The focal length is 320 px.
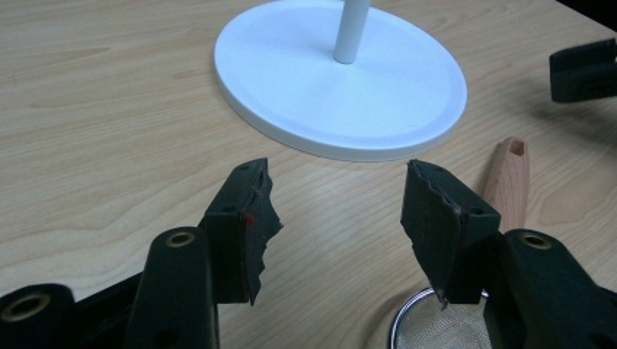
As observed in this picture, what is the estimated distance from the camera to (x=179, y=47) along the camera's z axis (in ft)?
0.86

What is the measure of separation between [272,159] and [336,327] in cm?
10.6

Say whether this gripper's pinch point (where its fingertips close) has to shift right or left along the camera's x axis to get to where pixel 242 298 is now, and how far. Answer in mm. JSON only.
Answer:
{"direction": "left", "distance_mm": 26}

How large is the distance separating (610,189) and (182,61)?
0.34 m

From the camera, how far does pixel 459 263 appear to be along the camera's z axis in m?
0.08

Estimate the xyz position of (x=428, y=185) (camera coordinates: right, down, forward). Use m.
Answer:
(0.034, 0.003, 0.088)

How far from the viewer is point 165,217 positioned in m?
0.17

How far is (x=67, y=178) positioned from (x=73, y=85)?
8.4 cm

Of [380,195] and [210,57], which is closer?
[380,195]

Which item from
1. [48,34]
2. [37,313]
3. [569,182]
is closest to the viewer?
[37,313]

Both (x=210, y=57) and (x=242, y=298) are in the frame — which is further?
(x=210, y=57)

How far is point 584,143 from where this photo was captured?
0.26 m

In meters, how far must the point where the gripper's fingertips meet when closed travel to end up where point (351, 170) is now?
0.10

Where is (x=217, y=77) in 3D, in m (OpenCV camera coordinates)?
(-0.071, -0.075, 0.244)

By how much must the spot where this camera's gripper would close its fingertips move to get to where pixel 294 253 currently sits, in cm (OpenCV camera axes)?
(-1.7, 3.4, 5.4)

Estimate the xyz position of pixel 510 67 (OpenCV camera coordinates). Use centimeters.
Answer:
(20.4, -10.9, 31.7)

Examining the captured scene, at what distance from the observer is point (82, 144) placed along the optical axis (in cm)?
19.1

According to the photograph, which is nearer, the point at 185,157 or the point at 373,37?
the point at 185,157

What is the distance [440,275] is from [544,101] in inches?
11.54

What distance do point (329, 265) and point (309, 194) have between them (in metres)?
0.04

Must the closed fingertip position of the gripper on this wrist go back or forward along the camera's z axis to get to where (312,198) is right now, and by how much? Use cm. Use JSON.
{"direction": "forward", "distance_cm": 7.7}

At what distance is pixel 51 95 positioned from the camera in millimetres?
212

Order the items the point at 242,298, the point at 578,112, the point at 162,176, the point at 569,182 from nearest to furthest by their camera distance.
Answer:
the point at 242,298 < the point at 162,176 < the point at 569,182 < the point at 578,112

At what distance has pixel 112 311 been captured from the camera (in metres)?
0.07

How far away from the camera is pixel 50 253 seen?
15.1 cm

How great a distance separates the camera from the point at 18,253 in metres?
0.15

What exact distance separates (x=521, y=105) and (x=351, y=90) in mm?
161
